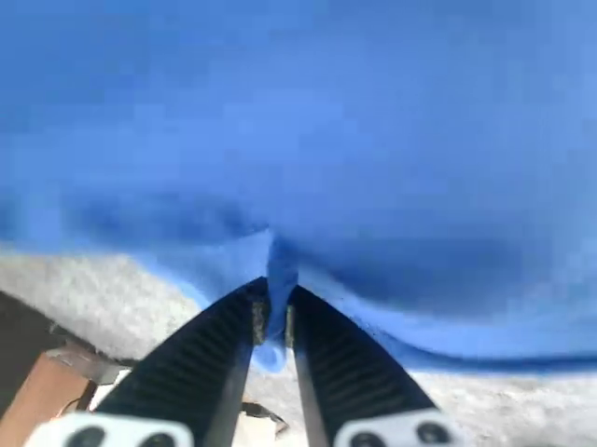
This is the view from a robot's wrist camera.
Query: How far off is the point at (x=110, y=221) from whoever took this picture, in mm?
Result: ~149 mm
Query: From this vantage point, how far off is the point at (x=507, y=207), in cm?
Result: ~11.8 cm
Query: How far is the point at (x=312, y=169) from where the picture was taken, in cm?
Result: ~12.0 cm
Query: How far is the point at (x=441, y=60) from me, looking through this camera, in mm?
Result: ~92 mm
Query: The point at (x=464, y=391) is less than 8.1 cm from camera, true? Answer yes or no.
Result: No
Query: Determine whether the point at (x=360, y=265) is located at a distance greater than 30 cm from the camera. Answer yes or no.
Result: No
